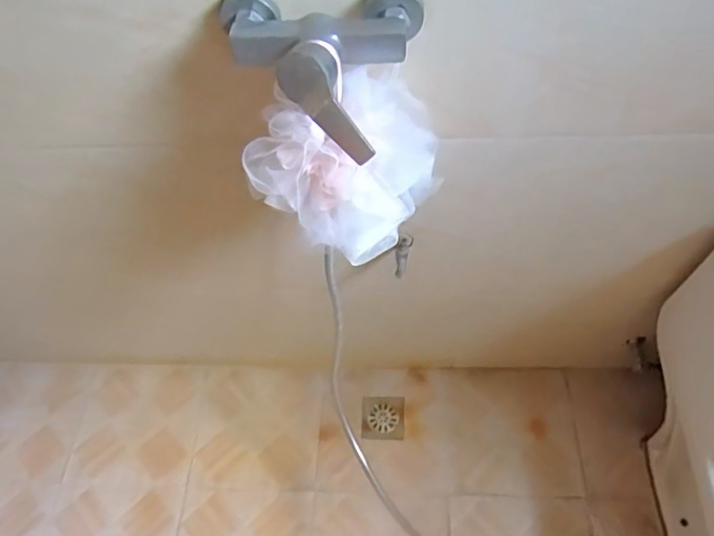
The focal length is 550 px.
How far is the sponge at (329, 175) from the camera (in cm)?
60.4
